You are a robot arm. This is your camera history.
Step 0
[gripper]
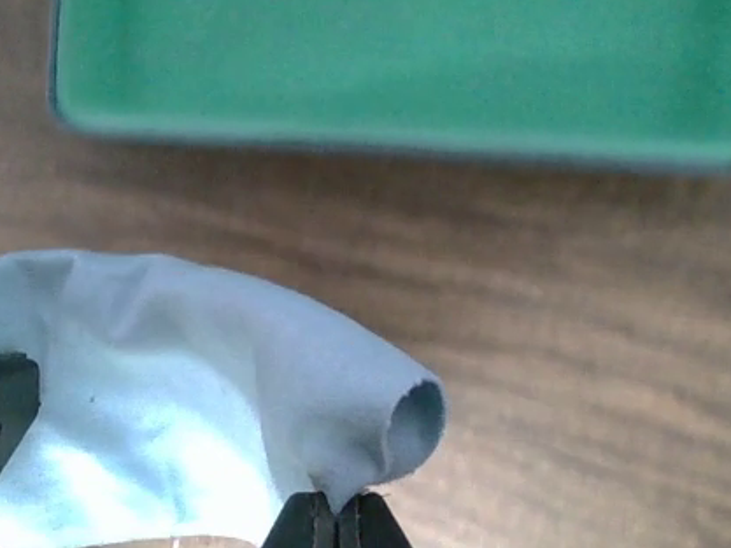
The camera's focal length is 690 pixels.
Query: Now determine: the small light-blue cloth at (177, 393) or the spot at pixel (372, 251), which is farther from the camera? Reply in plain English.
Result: The spot at pixel (372, 251) is further away.
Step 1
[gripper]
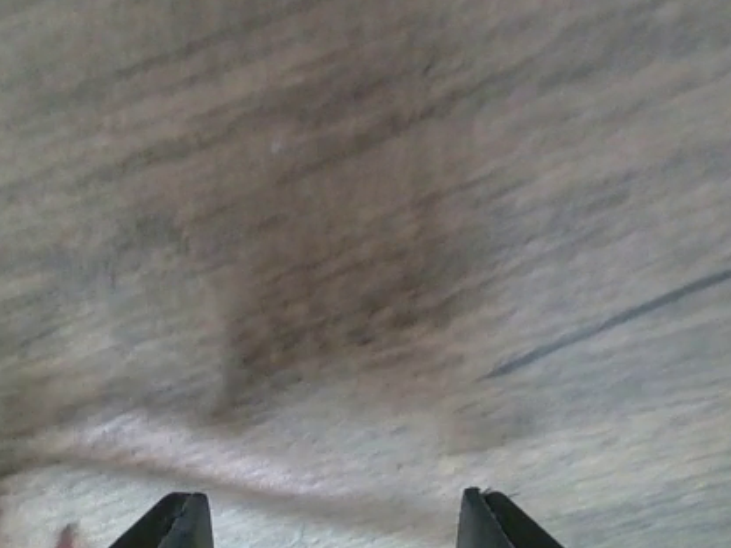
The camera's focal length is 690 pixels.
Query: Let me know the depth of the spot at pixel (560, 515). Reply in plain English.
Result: The spot at pixel (560, 515) sits about 11.3 cm away.
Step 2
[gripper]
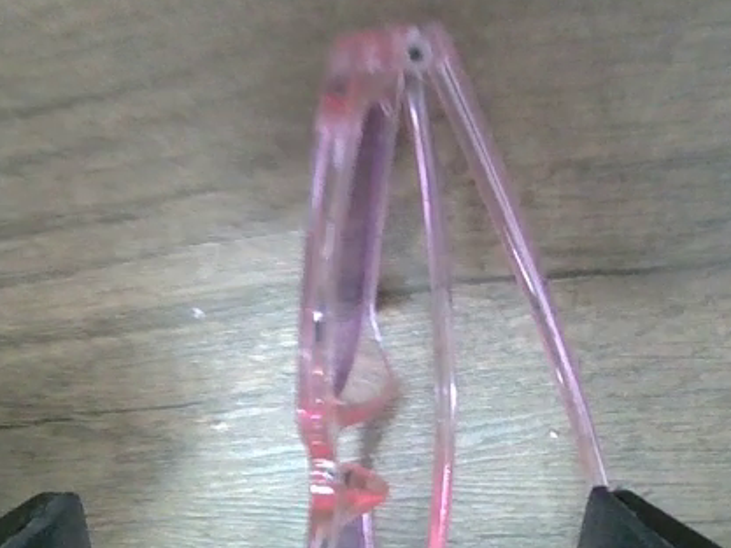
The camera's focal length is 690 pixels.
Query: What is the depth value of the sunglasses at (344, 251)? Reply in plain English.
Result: 13.9 cm, roughly.
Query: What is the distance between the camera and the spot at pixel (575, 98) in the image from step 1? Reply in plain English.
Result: 9.5 cm or so.
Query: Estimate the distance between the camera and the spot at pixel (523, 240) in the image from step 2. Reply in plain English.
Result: About 13.5 cm from the camera.
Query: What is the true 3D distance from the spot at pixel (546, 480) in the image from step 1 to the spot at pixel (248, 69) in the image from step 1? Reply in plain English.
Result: Straight line: 7.8 cm.
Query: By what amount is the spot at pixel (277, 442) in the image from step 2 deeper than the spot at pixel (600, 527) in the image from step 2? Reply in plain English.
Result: 5.9 cm more distance.
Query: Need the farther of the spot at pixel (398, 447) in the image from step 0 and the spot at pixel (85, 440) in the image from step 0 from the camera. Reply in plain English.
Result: The spot at pixel (85, 440) in the image from step 0 is further.
